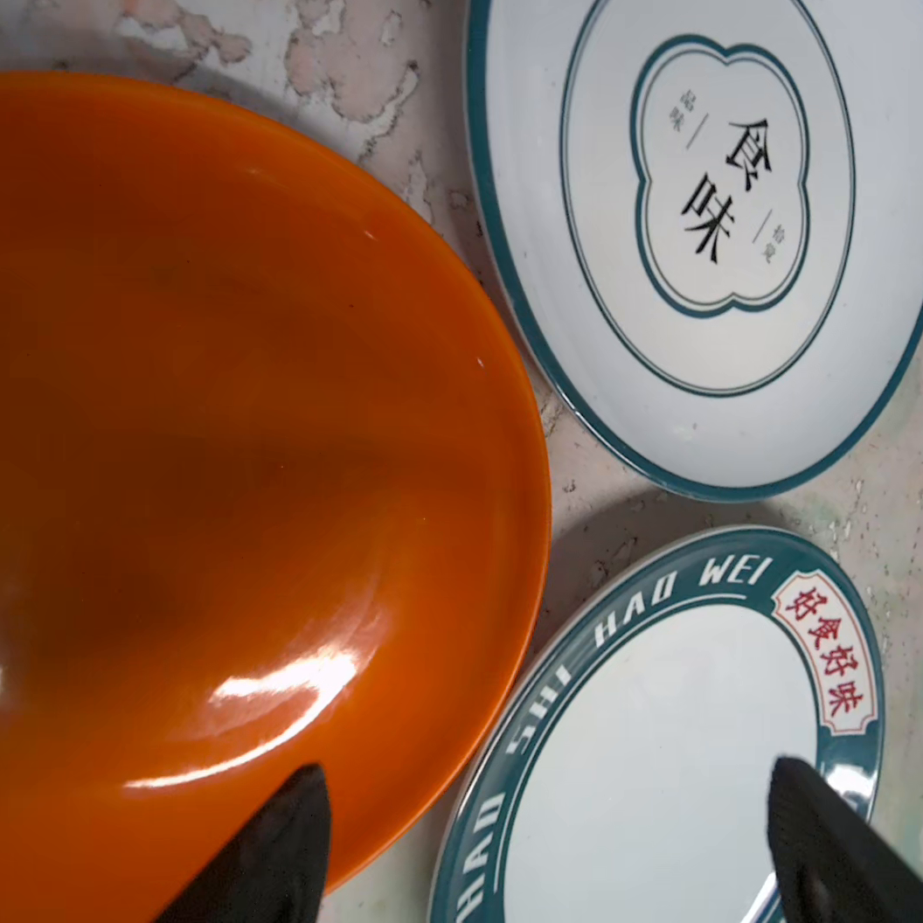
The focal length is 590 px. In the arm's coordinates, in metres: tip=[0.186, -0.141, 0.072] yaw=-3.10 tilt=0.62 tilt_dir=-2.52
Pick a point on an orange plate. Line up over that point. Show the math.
Orange plate: pixel (93, 419)
Going straight down, the gripper lands at: (429, 654)
Offset right in the picture ≈ -0.059 m
Offset up in the picture ≈ 0.054 m
Picture right, in the arm's axes = (cos(yaw), sin(yaw)) = (cos(-3.10), sin(-3.10)) = (-0.999, -0.042)
Picture up, in the arm's axes = (-sin(yaw), cos(yaw)) = (0.042, -0.999)
Move = offset right * picture right + offset up * picture up = -0.059 * (-0.999, -0.042) + 0.054 * (0.042, -0.999) = (0.061, -0.051) m
New position = tip + move = (0.186, -0.141) + (0.061, -0.051) = (0.247, -0.192) m
Distance to move = sqrt(0.061^2 + (-0.051)^2) = 0.080 m
Already lined up (within 0.02 m)? 0.080 >= 0.02, so no
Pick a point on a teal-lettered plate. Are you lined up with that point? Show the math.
Teal-lettered plate: pixel (637, 738)
Going straight down, the gripper lands at: (429, 654)
Offset right in the picture ≈ 0.068 m
Offset up in the picture ≈ -0.044 m
Picture right, in the arm's axes = (cos(yaw), sin(yaw)) = (cos(-3.10), sin(-3.10)) = (-0.999, -0.042)
Picture up, in the arm's axes = (-sin(yaw), cos(yaw)) = (0.042, -0.999)
Move = offset right * picture right + offset up * picture up = 0.068 * (-0.999, -0.042) + (-0.044) * (0.042, -0.999) = (-0.070, 0.041) m
New position = tip + move = (0.186, -0.141) + (-0.070, 0.041) = (0.116, -0.100) m
Distance to move = sqrt((-0.070)^2 + 0.041^2) = 0.081 m
Lined up (within 0.02 m)? 0.081 >= 0.02, so no
